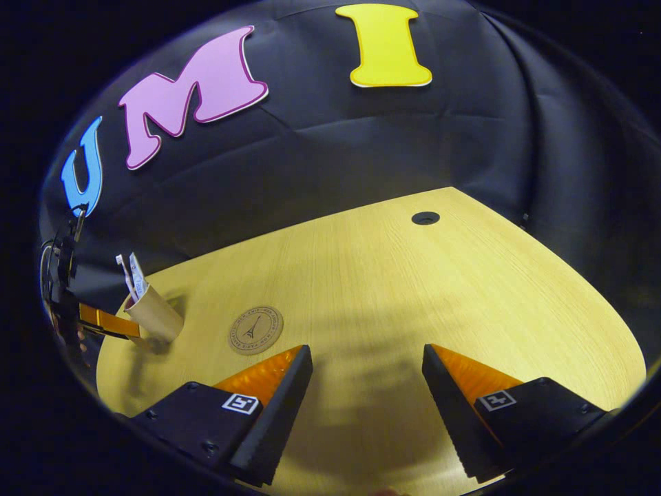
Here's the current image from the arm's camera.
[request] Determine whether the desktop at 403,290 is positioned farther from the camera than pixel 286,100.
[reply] No
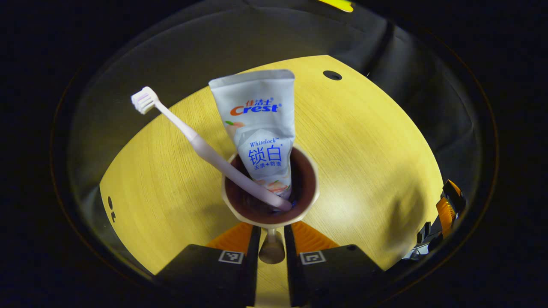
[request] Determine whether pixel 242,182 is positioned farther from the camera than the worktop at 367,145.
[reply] No
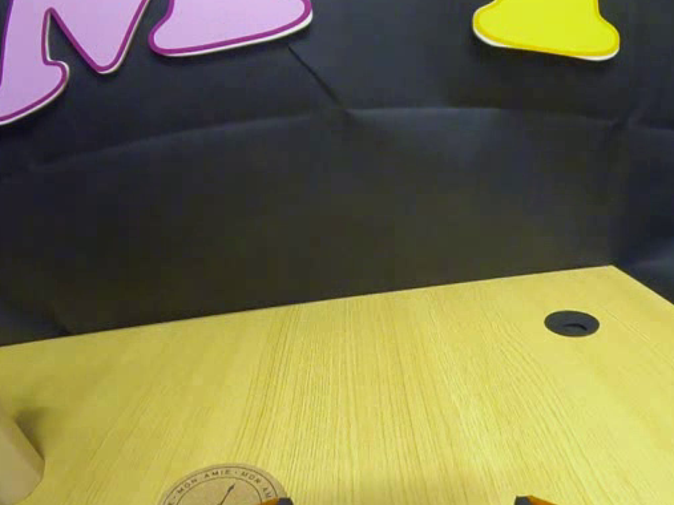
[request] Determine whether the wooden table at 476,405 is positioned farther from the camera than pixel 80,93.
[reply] No
